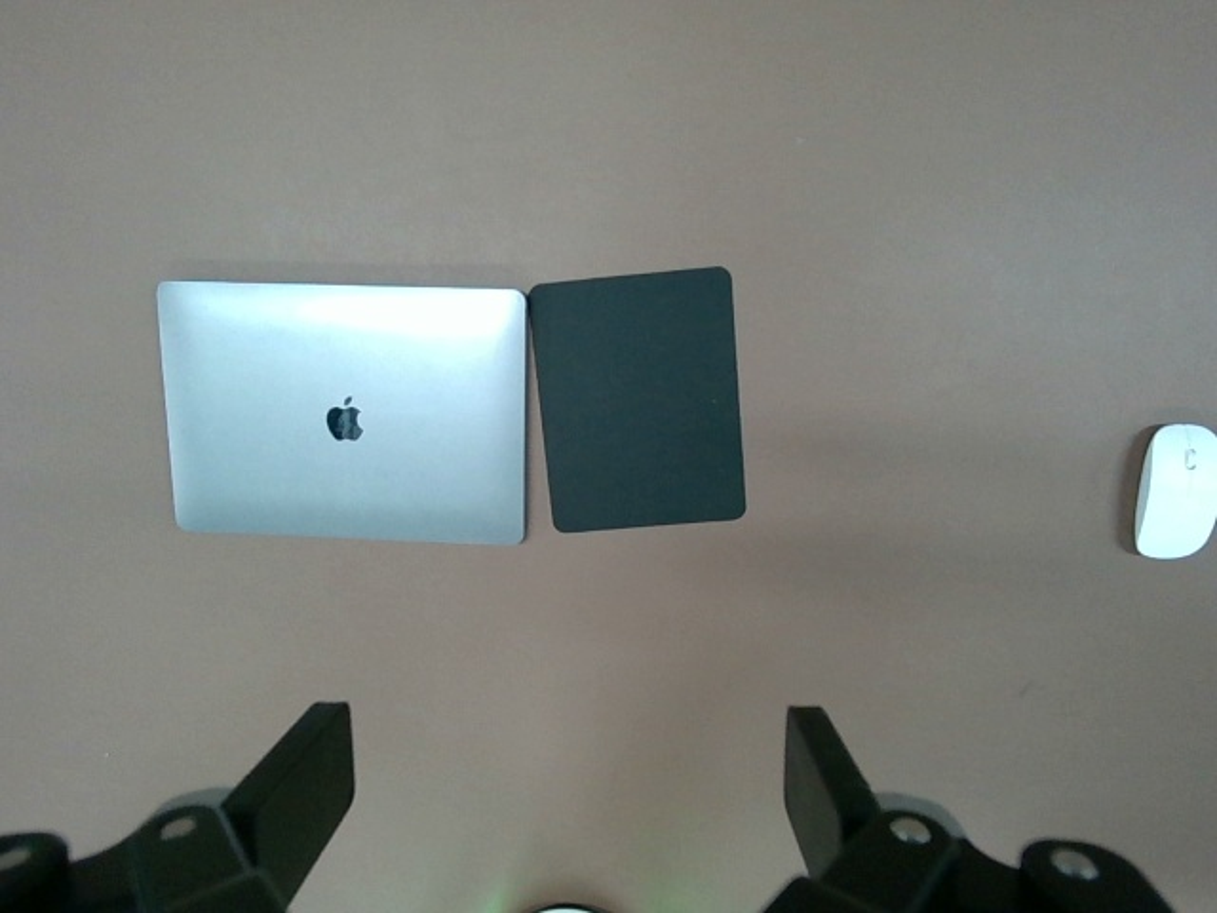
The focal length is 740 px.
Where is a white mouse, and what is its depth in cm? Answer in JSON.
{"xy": [1176, 499], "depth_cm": 59.4}
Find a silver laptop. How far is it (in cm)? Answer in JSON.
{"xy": [335, 409], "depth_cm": 61.0}
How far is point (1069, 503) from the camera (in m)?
0.617
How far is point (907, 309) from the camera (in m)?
0.592
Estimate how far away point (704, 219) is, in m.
0.583
